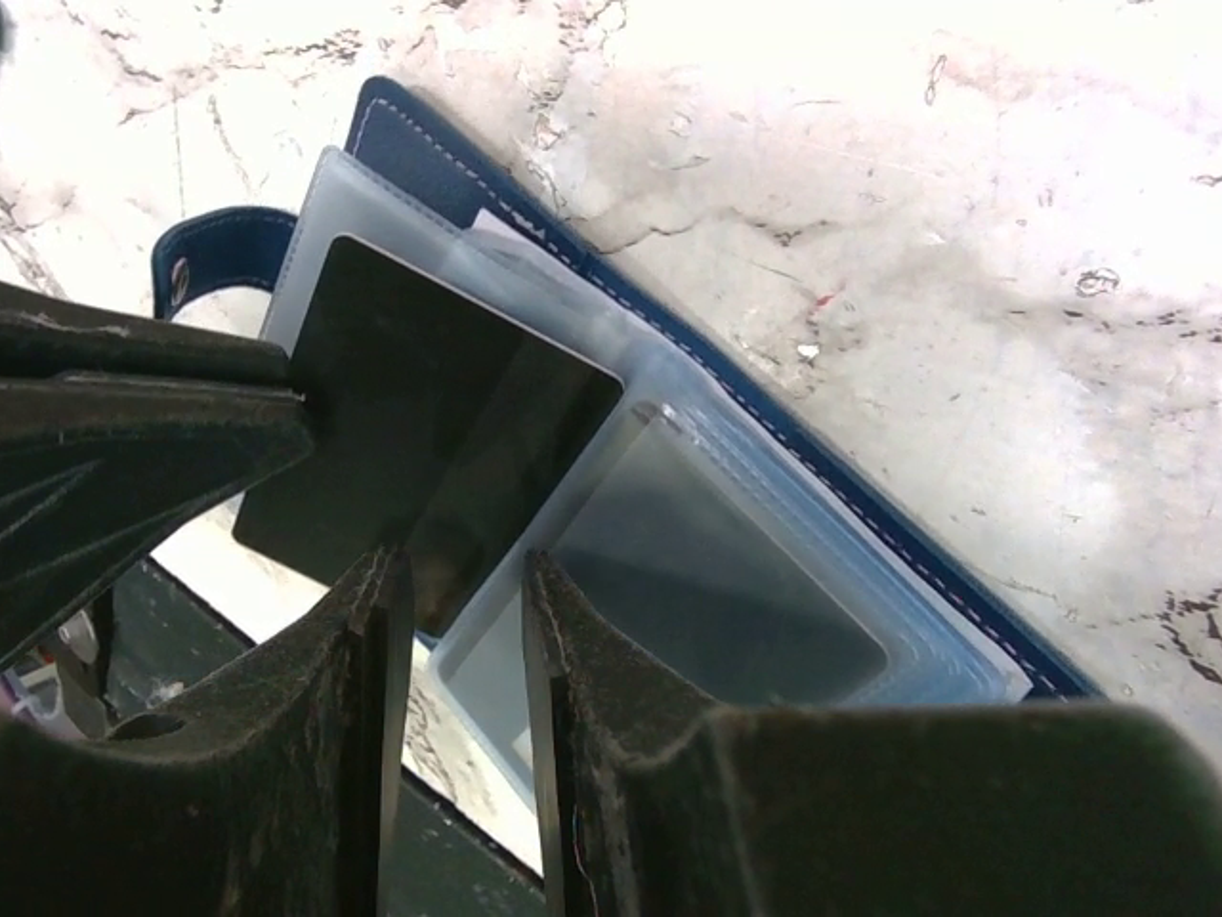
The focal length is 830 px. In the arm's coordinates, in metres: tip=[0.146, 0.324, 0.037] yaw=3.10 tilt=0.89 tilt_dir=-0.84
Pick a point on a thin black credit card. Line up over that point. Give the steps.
Thin black credit card: at (457, 409)
Spot straight below the gripper: (505, 550)
Error right in the picture ≈ -0.004 m
Error up in the picture ≈ 0.028 m
Picture right, in the arm's axes = (cos(yaw), sin(yaw)) = (cos(3.10), sin(3.10)) = (-0.999, 0.042)
Picture up, in the arm's axes = (-sin(yaw), cos(yaw)) = (-0.042, -0.999)
Move = error right · picture right + error up · picture up = -0.004 · (-0.999, 0.042) + 0.028 · (-0.042, -0.999) = (0.003, -0.028) m
New position = tip + move = (0.146, 0.324) + (0.003, -0.028) = (0.149, 0.296) m
Length of the move = √(0.003² + (-0.028)²) = 0.028 m
Lined up before the move (within 0.02 m)? 0.028 ≥ 0.02, so no
